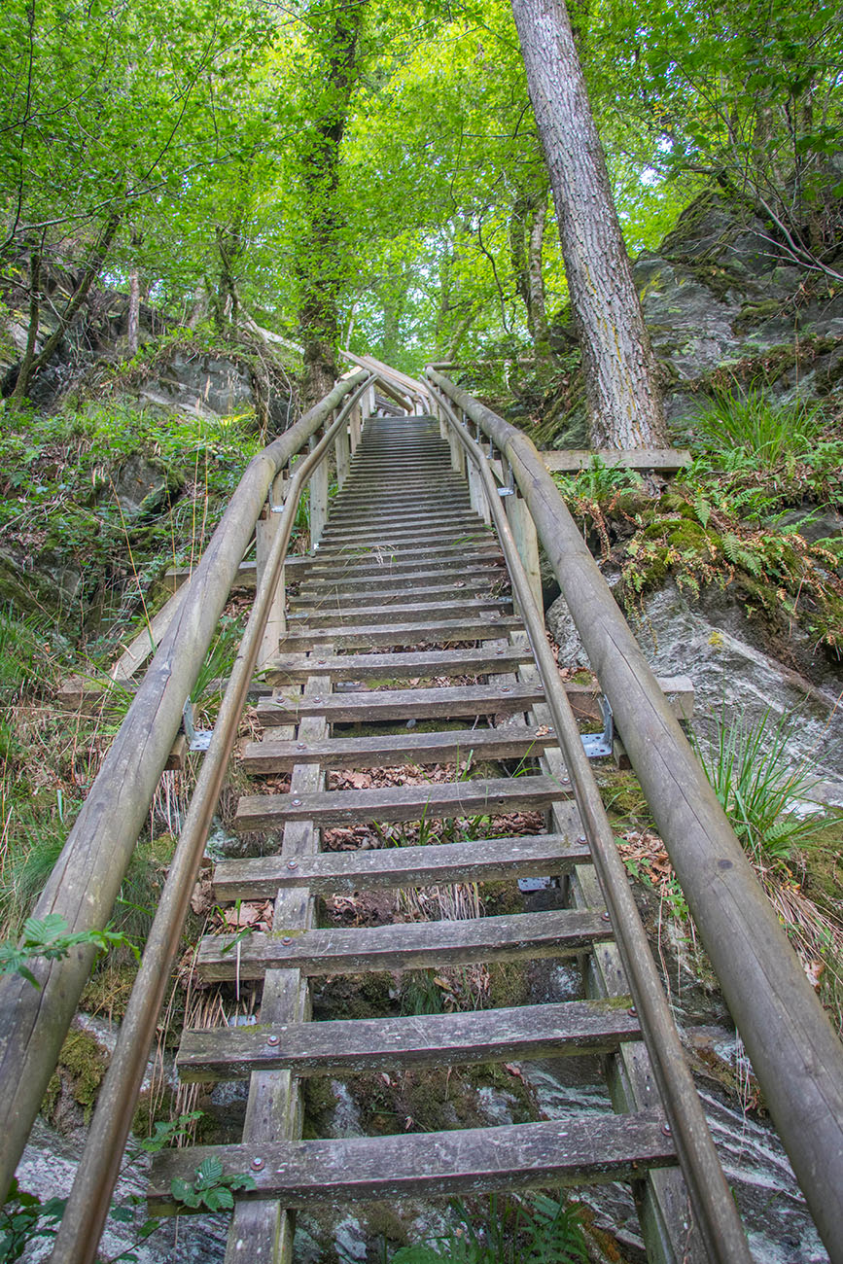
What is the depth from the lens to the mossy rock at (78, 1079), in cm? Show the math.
Edge pixels: (92, 1033), (59, 1129)
True span across the line of sight ≈ 30.5 cm
Apparent span = √((92 - 59)² + (1129 - 1033)²) = 102 px
Focal length ≈ 670 px
Depth = focal length × true span / apparent span = 670 × 30.5 / 102 = 200.3 cm
